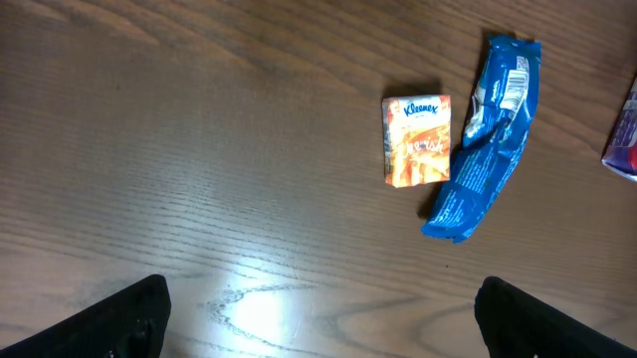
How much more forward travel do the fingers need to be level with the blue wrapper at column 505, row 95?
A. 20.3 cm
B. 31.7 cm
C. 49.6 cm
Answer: A
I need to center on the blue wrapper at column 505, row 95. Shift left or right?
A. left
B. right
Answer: B
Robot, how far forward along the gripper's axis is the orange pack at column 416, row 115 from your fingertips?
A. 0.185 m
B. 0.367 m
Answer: A
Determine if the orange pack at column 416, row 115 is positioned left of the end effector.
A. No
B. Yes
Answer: A
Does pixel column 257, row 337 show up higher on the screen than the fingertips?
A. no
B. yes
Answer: A
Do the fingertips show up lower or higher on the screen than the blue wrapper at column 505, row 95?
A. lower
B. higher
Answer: A
